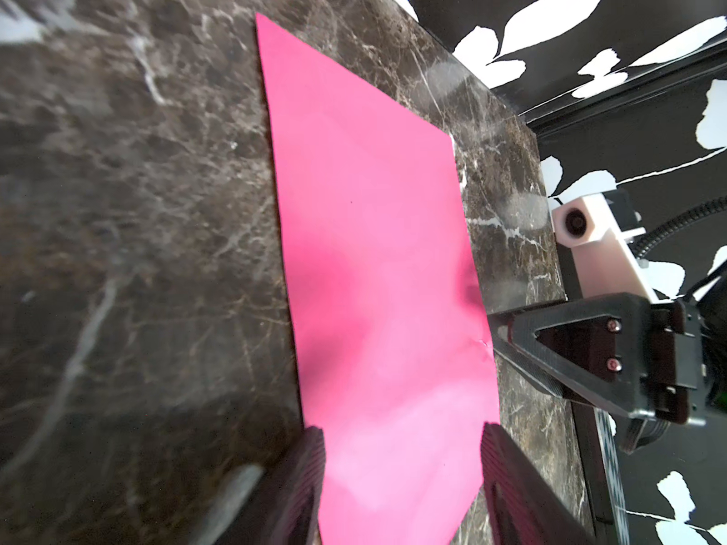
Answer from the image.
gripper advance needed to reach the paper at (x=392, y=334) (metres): 0.047
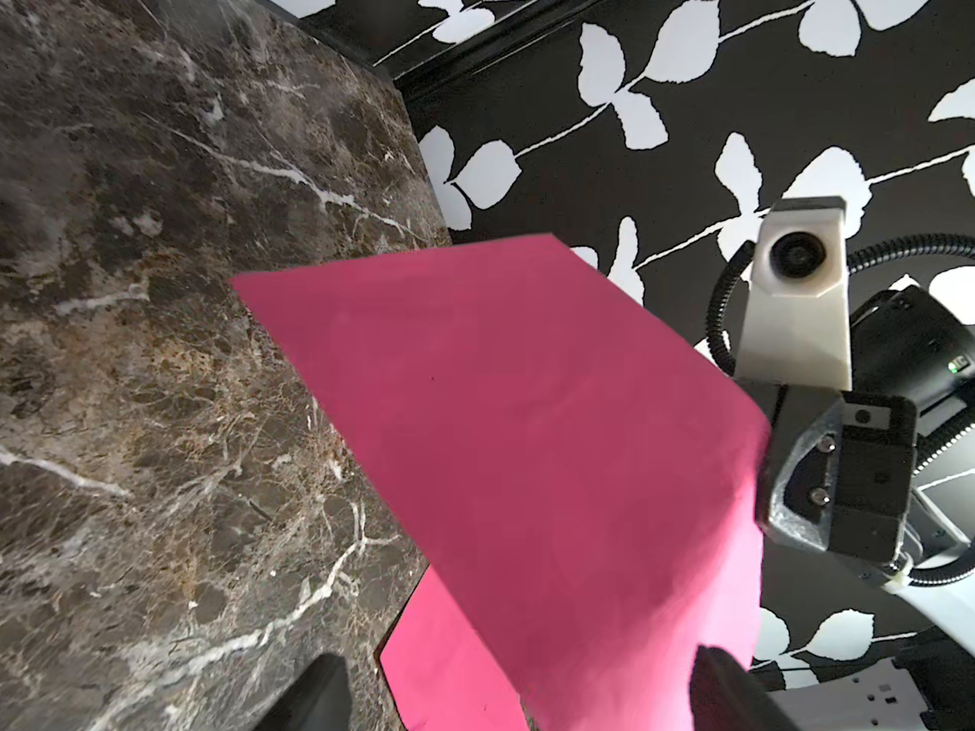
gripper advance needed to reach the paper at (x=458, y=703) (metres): 0.182
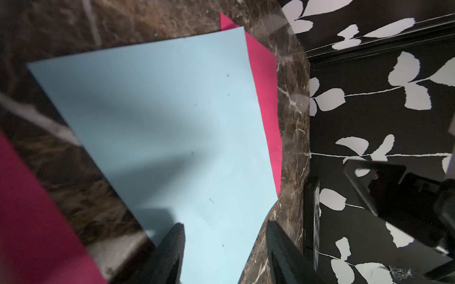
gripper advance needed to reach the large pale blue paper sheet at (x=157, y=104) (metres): 0.025
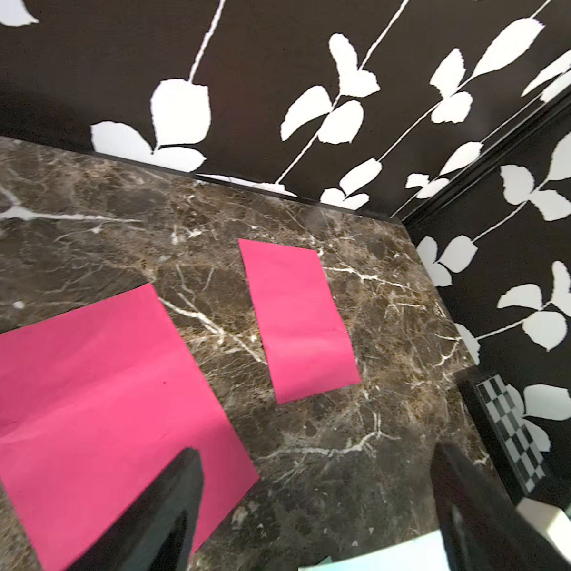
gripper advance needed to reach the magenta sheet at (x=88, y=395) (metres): 0.124
